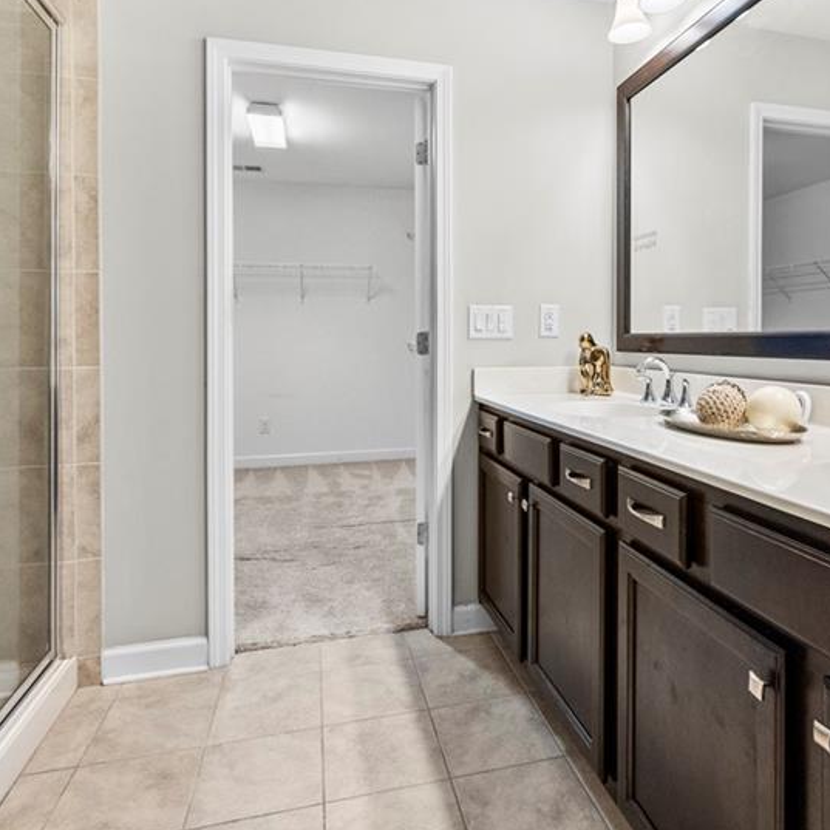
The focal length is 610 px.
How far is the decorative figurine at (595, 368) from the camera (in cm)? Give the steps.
Opposite edges: (591, 333), (595, 396)
Actual span ≈ 23.7 cm
Apparent span = √((595 - 591)² + (396 - 333)²) = 63 px
Distance = focal length · actual span / apparent span = 610 · 23.7 / 63 = 229.5 cm
